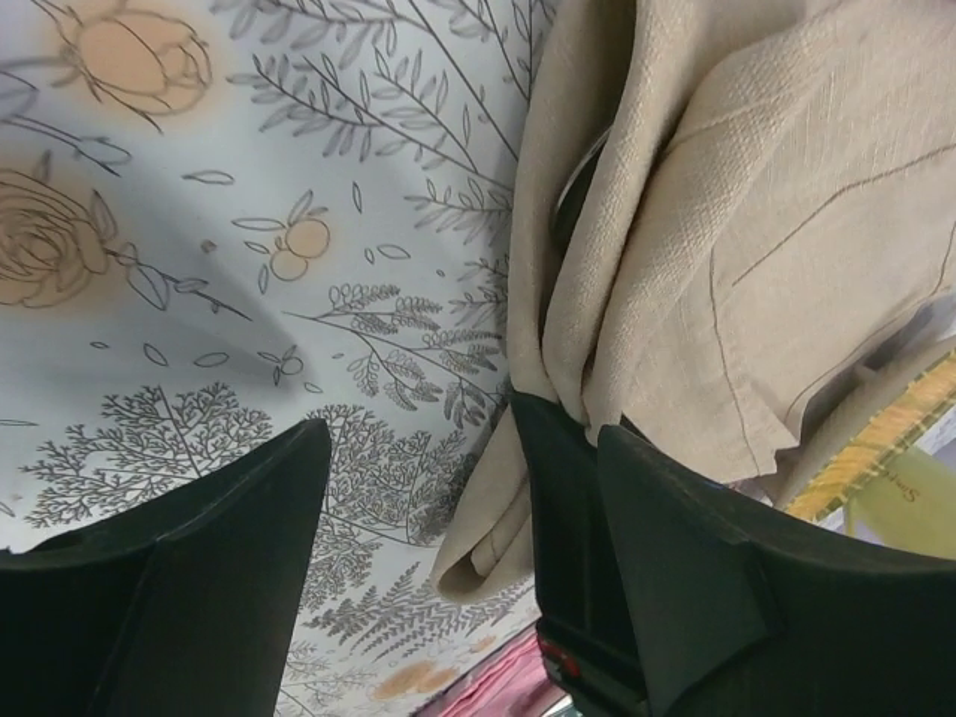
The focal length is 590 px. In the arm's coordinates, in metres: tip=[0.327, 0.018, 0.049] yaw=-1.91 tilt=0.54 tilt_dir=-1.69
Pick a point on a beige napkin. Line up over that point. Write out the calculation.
Beige napkin: pixel (768, 220)
Going straight down, the gripper lands at: (405, 359)
Gap right in the picture ≈ 0.140 m
Gap up in the picture ≈ 0.010 m
Picture right, in the arm's axes = (cos(yaw), sin(yaw)) = (cos(-1.91), sin(-1.91)) = (-0.333, -0.943)
Picture up, in the arm's axes = (-sin(yaw), cos(yaw)) = (0.943, -0.333)
Move = gap right * picture right + gap up * picture up = 0.140 * (-0.333, -0.943) + 0.010 * (0.943, -0.333) = (-0.037, -0.135) m
Goal = tip + move = (0.327, 0.018) + (-0.037, -0.135) = (0.290, -0.117) m
Distance to move = sqrt((-0.037)^2 + (-0.135)^2) = 0.140 m
Lined up before the move (within 0.02 m)? 0.140 >= 0.02, so no
